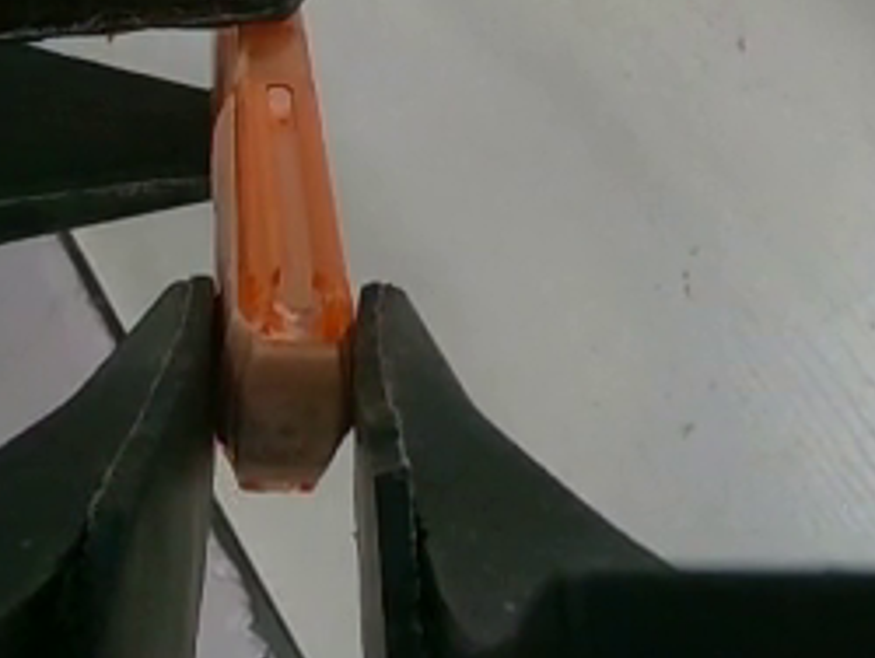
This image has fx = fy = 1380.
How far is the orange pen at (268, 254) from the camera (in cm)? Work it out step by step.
Actual size ≈ 1.2 cm
Opposite edges: (220, 256), (342, 252)
Size in pixels = √((342 - 220)² + (256 - 252)²) = 122 px
Distance = focal length × actual size / size in pixels = 1380 × 1.2 / 122 = 13.6 cm
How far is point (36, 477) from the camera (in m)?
0.091
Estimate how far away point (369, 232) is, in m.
0.372
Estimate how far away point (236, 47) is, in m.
0.175
